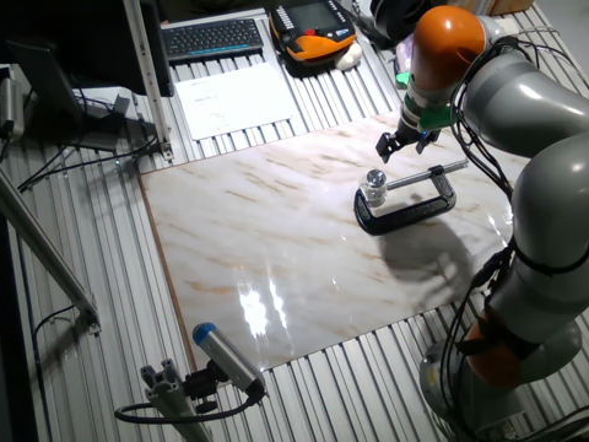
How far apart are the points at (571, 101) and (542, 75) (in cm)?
6.5
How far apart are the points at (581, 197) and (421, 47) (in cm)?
43.4
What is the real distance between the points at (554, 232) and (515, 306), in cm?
21.0
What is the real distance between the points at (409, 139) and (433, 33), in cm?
32.2
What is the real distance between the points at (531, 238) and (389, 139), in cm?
52.6
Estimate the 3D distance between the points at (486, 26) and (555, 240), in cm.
45.6
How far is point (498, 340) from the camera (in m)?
0.938
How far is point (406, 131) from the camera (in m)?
1.219
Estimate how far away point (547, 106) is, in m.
0.816
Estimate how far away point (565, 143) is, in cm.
75.0
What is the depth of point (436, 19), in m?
0.962
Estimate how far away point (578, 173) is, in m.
0.705
